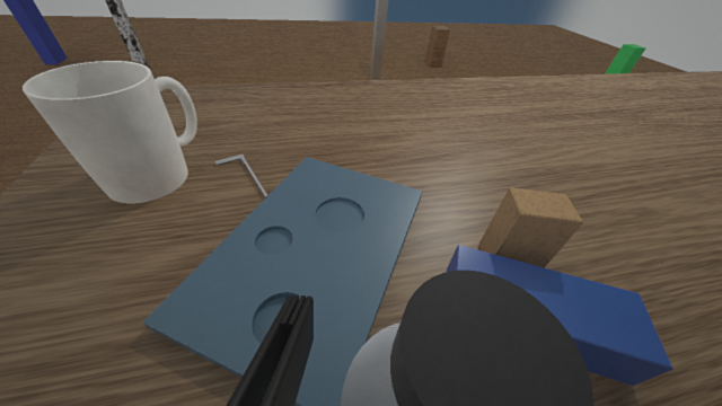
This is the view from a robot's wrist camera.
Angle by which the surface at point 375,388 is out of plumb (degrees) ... 22°
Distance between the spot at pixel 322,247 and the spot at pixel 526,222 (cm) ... 14.6 cm
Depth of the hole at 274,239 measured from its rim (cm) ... 0.4 cm
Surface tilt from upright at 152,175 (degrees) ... 4°
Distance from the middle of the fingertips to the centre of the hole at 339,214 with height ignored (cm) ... 11.7 cm
